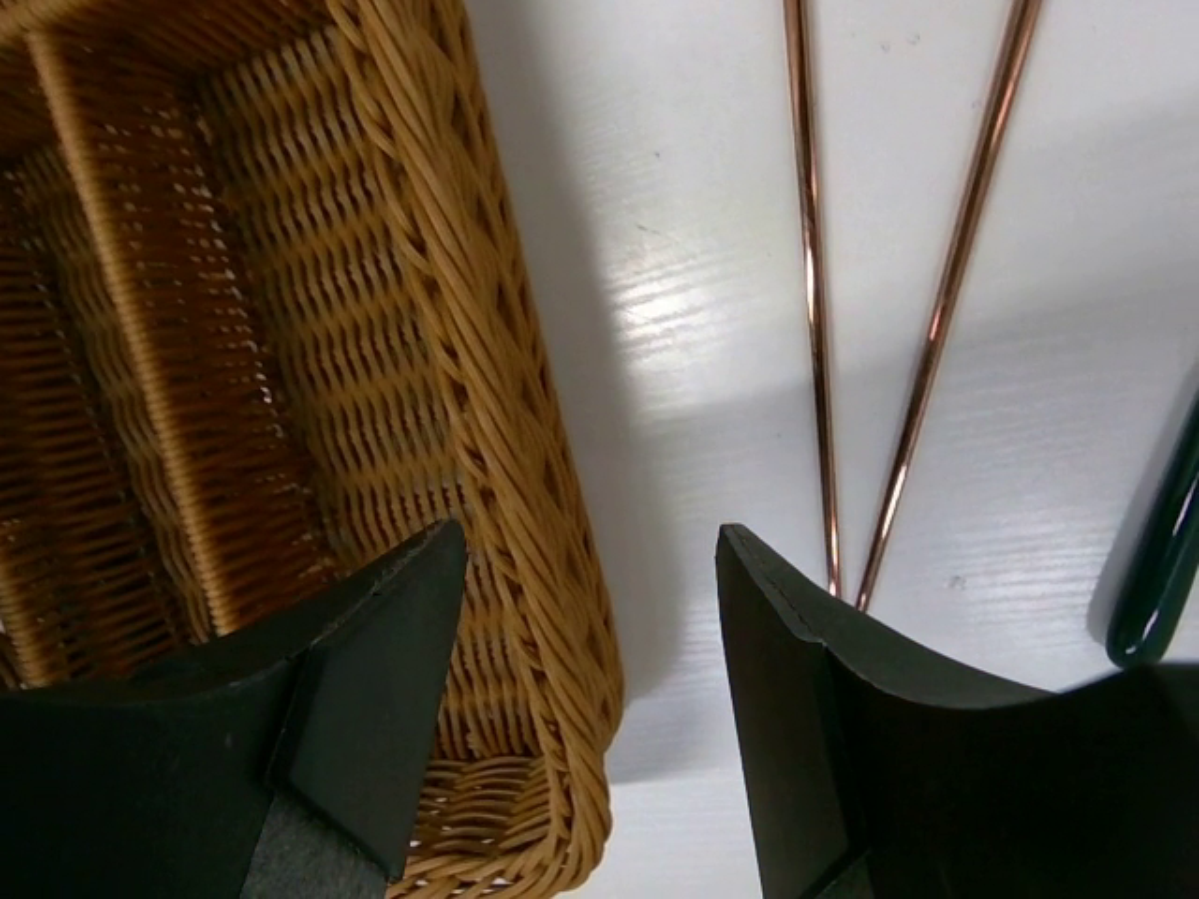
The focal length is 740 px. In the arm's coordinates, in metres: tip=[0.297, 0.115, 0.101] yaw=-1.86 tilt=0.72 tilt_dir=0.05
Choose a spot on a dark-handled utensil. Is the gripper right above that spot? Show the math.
Dark-handled utensil: pixel (1158, 555)
Where the gripper would land: (679, 450)
Offset right in the picture ≈ 0.132 m
Offset up in the picture ≈ -0.020 m
Picture right, in the arm's axes = (cos(yaw), sin(yaw)) = (cos(-1.86), sin(-1.86)) = (-0.285, -0.958)
Picture up, in the arm's axes = (-sin(yaw), cos(yaw)) = (0.958, -0.285)
Move = offset right · picture right + offset up · picture up = 0.132 · (-0.285, -0.958) + (-0.020) · (0.958, -0.285) = (-0.057, -0.121) m
New position = tip + move = (0.297, 0.115) + (-0.057, -0.121) = (0.240, -0.006) m
Length of the move = √((-0.057)² + (-0.121)²) = 0.134 m
Lined up (within 0.02 m)? 0.134 ≥ 0.02, so no
